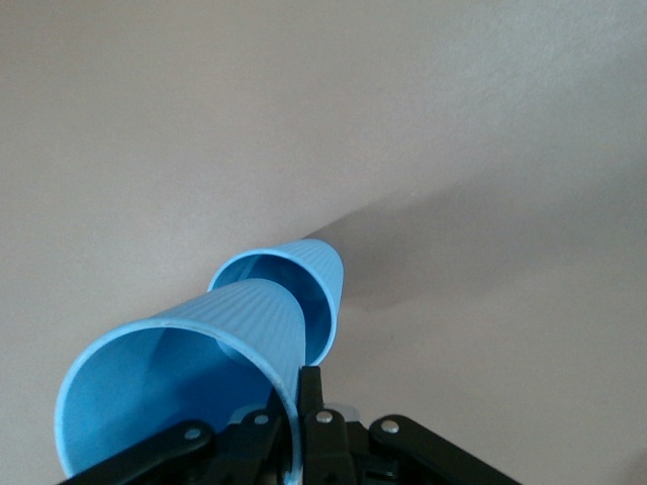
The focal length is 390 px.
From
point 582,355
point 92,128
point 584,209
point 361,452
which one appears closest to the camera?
point 361,452

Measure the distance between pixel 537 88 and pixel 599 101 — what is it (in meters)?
0.041

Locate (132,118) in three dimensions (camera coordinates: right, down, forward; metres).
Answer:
(-0.167, -0.108, 0.336)

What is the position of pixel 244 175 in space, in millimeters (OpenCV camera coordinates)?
(-68, -57, 327)

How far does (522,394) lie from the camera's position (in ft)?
1.042

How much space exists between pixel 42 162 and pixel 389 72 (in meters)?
0.325

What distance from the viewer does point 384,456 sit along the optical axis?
0.340 ft

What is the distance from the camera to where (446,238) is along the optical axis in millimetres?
305

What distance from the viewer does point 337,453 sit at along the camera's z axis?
0.306 feet

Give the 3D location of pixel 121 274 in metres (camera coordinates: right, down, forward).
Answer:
(-0.195, 0.029, 0.371)

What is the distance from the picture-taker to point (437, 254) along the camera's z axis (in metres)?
0.309

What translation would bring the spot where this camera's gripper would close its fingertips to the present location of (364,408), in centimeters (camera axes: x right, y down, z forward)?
(4.5, 8.9, 18.7)

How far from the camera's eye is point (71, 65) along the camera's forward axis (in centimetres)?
33.6

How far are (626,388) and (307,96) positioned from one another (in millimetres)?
333

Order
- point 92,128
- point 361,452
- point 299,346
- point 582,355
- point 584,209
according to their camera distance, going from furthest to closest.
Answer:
point 92,128
point 582,355
point 584,209
point 299,346
point 361,452

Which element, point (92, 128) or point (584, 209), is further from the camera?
point (92, 128)

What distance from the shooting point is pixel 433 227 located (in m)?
0.305

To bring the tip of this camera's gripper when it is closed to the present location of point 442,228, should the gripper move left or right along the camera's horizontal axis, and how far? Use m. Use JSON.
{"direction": "right", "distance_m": 0.101}

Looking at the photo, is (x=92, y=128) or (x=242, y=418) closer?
(x=242, y=418)

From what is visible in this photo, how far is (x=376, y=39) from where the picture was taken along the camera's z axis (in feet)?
0.934

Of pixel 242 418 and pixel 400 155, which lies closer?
pixel 242 418

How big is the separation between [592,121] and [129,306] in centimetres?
41.6

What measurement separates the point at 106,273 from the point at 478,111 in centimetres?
35.7

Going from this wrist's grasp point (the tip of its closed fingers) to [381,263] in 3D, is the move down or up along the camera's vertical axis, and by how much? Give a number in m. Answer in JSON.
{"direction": "up", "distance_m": 0.044}

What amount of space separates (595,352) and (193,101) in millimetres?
376

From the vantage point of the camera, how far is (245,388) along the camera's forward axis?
0.694 feet

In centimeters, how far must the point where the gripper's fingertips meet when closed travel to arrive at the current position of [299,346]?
1.7
